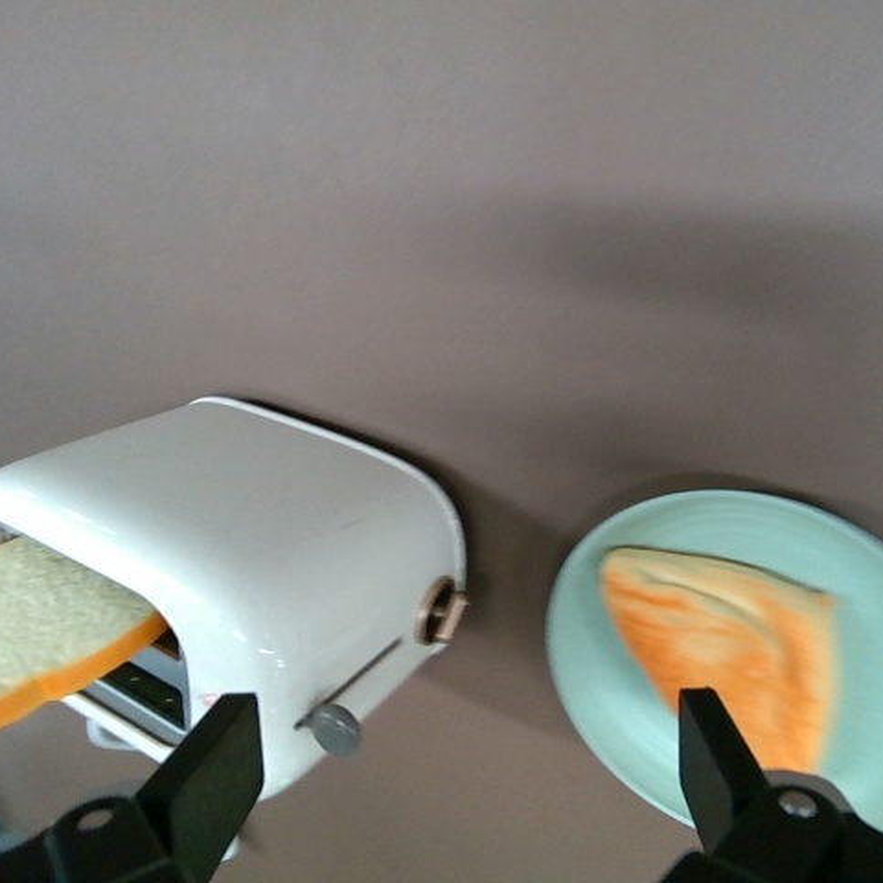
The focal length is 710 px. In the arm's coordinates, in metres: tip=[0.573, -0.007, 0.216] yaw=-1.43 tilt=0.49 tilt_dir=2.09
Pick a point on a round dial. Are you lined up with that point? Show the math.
Round dial: at (447, 611)
Going straight down, the gripper lands at: (703, 430)
Offset right in the picture ~ -0.123 m
Offset up in the picture ~ -0.106 m
Picture right, in the arm's axes = (cos(yaw), sin(yaw)) = (cos(-1.43), sin(-1.43)) = (0.140, -0.990)
Picture up, in the arm's axes = (-sin(yaw), cos(yaw)) = (0.990, 0.140)
Move = offset right * picture right + offset up * picture up = -0.123 * (0.140, -0.990) + (-0.106) * (0.990, 0.140) = (-0.122, 0.107) m
Goal = tip + move = (0.573, -0.007) + (-0.122, 0.107) = (0.451, 0.100) m
Length of the move = sqrt((-0.122)**2 + 0.107**2) = 0.162 m
Lined up (within 0.02 m)? 0.162 >= 0.02, so no
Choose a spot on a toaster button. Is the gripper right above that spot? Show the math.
Toaster button: at (337, 729)
Going straight down, the gripper lands at: (703, 430)
Offset right in the picture ~ -0.117 m
Offset up in the picture ~ -0.108 m
Picture right, in the arm's axes = (cos(yaw), sin(yaw)) = (cos(-1.43), sin(-1.43)) = (0.140, -0.990)
Picture up, in the arm's axes = (-sin(yaw), cos(yaw)) = (0.990, 0.140)
Move = offset right * picture right + offset up * picture up = -0.117 * (0.140, -0.990) + (-0.108) * (0.990, 0.140) = (-0.123, 0.101) m
Goal = tip + move = (0.573, -0.007) + (-0.123, 0.101) = (0.450, 0.094) m
Length of the move = sqrt((-0.123)**2 + 0.101**2) = 0.159 m
Lined up (within 0.02 m)? 0.159 >= 0.02, so no
